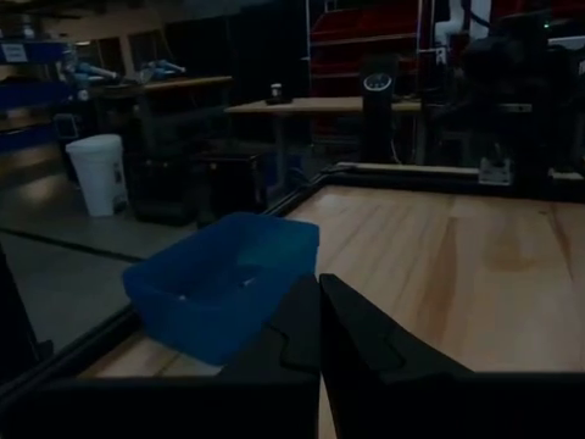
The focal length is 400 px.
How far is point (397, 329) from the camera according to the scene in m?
0.072

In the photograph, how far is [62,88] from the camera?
152.71 inches

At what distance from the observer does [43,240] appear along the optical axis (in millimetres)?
2817

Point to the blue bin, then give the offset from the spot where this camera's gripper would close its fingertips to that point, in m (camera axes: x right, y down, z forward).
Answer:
(216,283), offset (-0.094, 0.053, 0.338)

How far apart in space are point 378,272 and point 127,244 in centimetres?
253.9

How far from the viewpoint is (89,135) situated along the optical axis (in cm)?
356.0

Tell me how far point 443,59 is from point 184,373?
2.700m

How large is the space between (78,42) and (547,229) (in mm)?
4916

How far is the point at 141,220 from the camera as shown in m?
3.076

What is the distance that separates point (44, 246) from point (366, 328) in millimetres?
3183

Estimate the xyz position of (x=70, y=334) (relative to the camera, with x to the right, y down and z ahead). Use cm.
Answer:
(-101.1, 52.4, 175.2)

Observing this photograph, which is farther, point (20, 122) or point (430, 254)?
point (20, 122)

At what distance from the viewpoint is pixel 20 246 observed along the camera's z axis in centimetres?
274.0

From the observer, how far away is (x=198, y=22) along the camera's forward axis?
4.360 meters

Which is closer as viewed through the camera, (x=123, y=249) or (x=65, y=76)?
(x=123, y=249)

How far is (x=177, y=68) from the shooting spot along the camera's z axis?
425.2 cm

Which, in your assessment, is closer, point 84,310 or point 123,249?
point 84,310

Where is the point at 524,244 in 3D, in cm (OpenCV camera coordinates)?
(29.4, 3.2, 50.3)
